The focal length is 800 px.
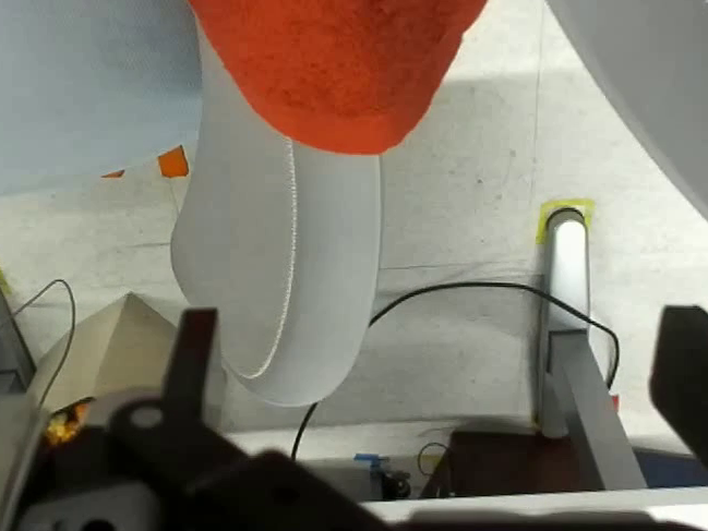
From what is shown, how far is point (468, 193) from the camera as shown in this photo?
132.1 cm

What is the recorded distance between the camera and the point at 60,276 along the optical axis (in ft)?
4.801

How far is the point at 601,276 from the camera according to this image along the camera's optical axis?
1.392 metres

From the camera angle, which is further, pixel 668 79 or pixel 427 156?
pixel 427 156

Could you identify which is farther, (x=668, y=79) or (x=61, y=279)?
(x=61, y=279)

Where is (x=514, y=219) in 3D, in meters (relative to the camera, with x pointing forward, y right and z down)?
(1.345, 0.263, -0.076)

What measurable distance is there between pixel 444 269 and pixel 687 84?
116.7 centimetres

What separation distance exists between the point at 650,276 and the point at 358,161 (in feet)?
3.829

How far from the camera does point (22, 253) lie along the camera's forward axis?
1.438 meters

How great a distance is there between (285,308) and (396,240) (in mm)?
968

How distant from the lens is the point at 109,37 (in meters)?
0.748

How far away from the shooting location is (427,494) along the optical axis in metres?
1.674

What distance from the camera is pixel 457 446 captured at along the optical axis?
159.5 cm

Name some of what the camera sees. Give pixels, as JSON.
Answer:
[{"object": "towel", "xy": [356, 2]}]

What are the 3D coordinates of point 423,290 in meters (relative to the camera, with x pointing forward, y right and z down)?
(1.429, 0.122, 0.044)

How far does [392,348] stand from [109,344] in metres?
0.515

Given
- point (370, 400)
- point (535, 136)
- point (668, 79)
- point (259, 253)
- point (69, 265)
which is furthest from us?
point (370, 400)

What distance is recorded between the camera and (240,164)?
47.4 cm
